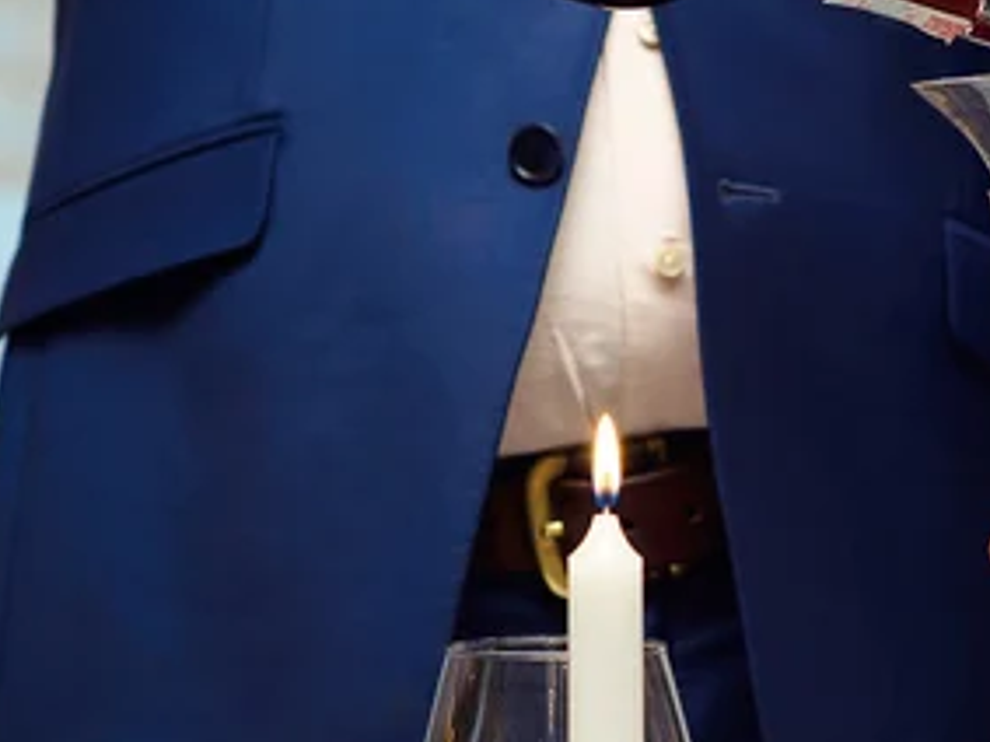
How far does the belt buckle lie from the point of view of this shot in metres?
1.68
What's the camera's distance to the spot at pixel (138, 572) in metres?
1.71
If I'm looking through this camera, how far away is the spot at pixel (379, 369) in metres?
1.68
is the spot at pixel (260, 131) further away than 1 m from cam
yes
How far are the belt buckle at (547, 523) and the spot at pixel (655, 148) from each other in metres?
0.15
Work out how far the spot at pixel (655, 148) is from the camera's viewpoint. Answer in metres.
1.69
